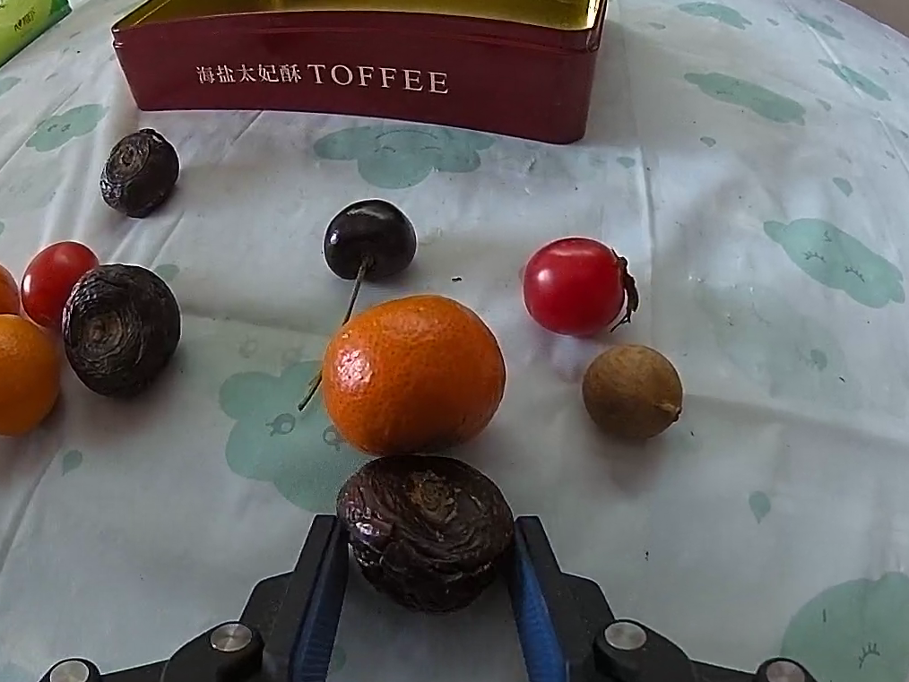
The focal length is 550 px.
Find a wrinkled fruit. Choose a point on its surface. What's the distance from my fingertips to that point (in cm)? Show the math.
Where the fingertips would meet: at (430, 544), depth: about 12.9 cm
Wrinkled fruit: at (423, 547), depth: about 10.6 cm
Forward = object depth - fingertip depth = 10.6 - 12.9 = -2.3 cm
Right of the fingertips: about -0.2 cm
Down from the fingertips: about -0.6 cm
Distance = sqrt(forward^2 + right^2 + down^2) = sqrt((-2.3)^2 + (-0.2)^2 + (-0.6)^2) = 2.4 cm
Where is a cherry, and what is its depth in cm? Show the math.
Pixel: (369, 239)
Edges: (323, 240), (416, 240)
Span in the image = 416 - 323 = 93 px
True span: about 2.8 cm
Depth = focal length * true span / span in the image = 550 * 2.8 / 93 = 16.6 cm
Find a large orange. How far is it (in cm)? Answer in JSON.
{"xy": [416, 374], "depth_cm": 11.1}
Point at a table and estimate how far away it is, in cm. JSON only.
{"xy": [742, 500], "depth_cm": 12.9}
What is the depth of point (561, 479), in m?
0.136
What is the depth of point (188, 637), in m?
0.118
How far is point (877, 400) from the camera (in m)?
0.141
